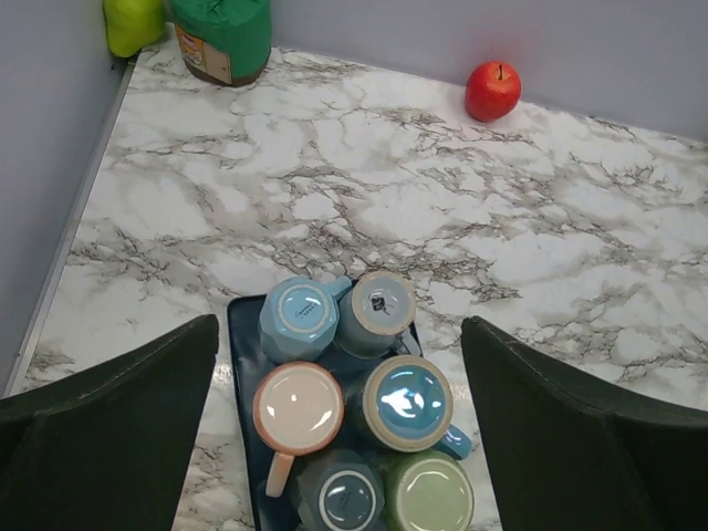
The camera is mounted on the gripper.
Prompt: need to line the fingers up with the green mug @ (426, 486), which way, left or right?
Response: Right.

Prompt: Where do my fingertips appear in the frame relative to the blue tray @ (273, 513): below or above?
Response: Above.

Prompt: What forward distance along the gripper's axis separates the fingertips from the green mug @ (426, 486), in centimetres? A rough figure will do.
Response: 2 cm.

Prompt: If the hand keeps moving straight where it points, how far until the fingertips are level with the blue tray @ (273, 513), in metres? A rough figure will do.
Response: 0.01 m.

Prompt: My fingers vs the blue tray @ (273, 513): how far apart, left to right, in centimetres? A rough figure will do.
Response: Left: 8 cm.

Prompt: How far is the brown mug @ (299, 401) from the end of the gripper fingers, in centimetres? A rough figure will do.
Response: 27 cm.

